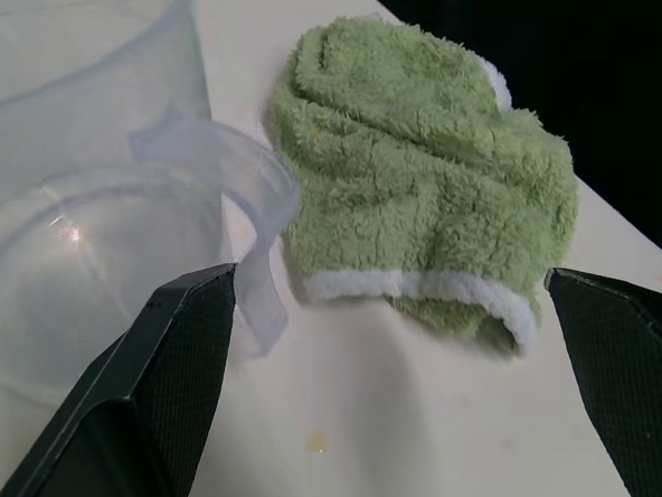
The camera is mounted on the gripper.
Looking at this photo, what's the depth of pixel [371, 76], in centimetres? 21.4
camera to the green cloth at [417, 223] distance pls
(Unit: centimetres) 16.8
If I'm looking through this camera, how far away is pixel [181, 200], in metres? 0.196
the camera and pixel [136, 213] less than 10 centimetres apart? Nope
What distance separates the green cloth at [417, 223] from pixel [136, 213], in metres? 0.119
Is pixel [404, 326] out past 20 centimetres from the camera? Nope
